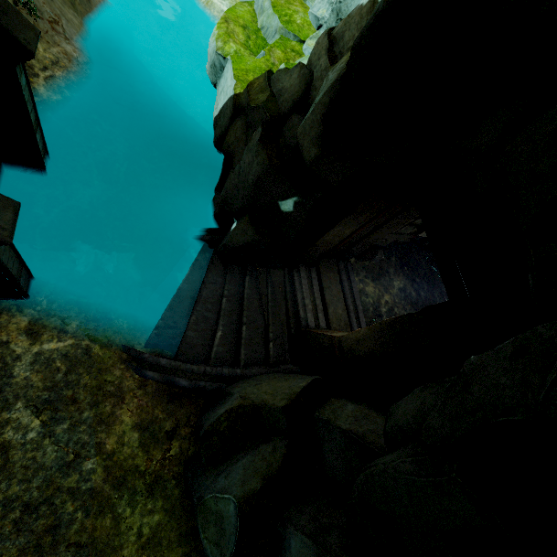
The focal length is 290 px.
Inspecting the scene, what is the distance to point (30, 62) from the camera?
7904mm

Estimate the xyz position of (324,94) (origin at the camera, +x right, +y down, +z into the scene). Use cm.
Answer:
(77, -310, 491)

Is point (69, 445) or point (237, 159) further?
point (237, 159)

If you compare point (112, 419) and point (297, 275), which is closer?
point (112, 419)

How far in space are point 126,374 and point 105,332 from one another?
3.69 feet

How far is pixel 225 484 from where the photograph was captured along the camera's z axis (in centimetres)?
422

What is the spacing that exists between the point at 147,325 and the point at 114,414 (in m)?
2.13

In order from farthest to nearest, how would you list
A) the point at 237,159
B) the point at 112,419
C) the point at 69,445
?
the point at 237,159, the point at 112,419, the point at 69,445

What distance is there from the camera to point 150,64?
1095 cm

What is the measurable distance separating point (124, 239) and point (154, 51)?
8401 mm

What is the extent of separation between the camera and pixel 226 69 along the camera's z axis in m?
8.68

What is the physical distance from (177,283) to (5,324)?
3.55 meters

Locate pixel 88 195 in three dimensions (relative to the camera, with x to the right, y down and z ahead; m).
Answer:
(-5.22, -2.29, 8.00)

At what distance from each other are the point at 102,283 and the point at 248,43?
8398 millimetres

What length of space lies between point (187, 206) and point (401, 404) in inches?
336

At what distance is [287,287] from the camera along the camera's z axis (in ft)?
24.6

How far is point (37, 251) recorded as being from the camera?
22.8 feet

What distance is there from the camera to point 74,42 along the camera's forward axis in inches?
356

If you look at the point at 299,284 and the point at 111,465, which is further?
the point at 299,284

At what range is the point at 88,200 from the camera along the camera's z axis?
7961 millimetres

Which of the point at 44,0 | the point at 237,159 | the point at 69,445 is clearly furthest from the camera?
the point at 44,0

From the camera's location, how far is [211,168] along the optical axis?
34.3ft

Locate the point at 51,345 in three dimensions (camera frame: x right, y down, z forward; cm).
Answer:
(-462, 136, 596)
